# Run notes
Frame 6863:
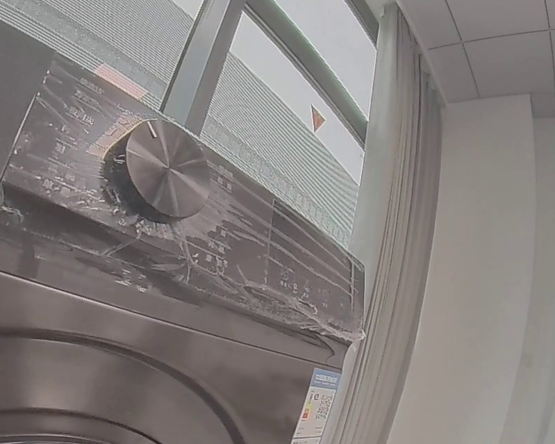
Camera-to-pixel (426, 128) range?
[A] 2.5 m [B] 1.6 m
[A] 2.5 m
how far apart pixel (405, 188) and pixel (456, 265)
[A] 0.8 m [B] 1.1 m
[A] 0.8 m
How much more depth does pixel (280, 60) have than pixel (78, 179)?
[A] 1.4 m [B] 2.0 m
[A] 1.4 m
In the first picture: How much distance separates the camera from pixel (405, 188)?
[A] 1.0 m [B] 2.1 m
[B] 2.1 m
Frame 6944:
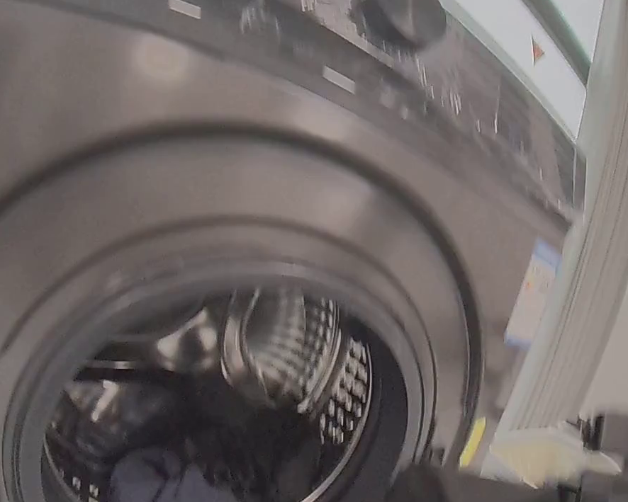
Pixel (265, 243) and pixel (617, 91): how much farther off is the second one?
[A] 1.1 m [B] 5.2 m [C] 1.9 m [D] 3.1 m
[A] 1.1 m
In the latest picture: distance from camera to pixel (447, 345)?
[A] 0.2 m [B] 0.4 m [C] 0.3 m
[C] 0.3 m
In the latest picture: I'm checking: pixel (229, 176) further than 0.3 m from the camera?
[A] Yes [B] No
[B] No
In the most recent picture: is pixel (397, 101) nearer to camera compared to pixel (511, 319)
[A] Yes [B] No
[A] Yes
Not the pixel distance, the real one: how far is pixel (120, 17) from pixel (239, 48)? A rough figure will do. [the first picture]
0.5 m
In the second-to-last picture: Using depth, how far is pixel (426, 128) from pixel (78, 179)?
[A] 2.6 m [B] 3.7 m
[A] 2.6 m
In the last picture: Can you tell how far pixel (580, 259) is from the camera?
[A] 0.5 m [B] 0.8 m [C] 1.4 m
[C] 1.4 m
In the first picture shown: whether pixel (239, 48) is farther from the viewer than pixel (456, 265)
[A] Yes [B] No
[B] No
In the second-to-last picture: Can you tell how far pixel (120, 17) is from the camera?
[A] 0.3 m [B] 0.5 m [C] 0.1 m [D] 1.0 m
[D] 1.0 m
